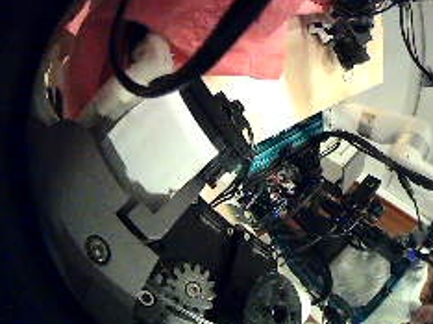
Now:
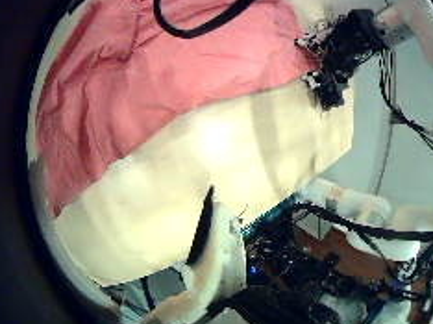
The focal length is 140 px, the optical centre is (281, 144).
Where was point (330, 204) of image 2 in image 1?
[363, 130]
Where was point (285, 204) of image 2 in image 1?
[313, 131]
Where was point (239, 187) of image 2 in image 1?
[262, 80]
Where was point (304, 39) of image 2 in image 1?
out of view
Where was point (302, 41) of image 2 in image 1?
out of view
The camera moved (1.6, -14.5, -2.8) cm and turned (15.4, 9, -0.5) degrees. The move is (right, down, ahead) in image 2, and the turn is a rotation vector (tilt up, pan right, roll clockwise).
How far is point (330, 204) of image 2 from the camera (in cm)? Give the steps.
In image 1: (363, 130)
Lens distortion: too large to triangulate
Depth by eye ≈ 42.8 cm
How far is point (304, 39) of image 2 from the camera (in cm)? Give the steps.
In image 1: out of view, so can't triangulate
Depth by eye ≈ 29.7 cm
